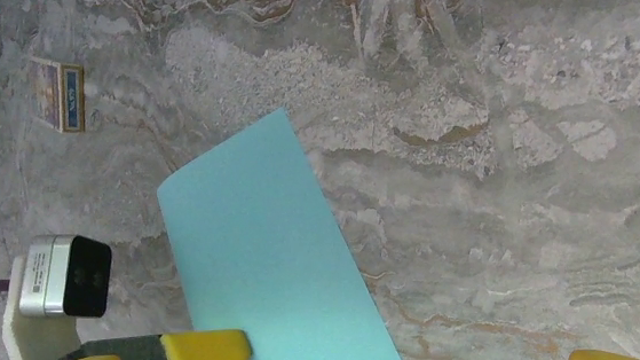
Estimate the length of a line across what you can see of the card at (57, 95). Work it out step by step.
Physical size ≈ 5.9 cm
Endpoints: (57, 62), (57, 130)
Size in the image = 130 - 62 = 68 px
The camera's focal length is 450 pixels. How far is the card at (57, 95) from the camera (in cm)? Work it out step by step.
Depth = focal length × physical size / size in the image = 450 × 5.9 / 68 = 39.0 cm
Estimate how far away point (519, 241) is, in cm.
15.4
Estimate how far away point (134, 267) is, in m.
0.37
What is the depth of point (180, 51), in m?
0.28
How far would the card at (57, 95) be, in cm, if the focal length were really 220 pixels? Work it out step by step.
Depth = focal length × physical size / size in the image = 220 × 5.9 / 68 = 19.1 cm
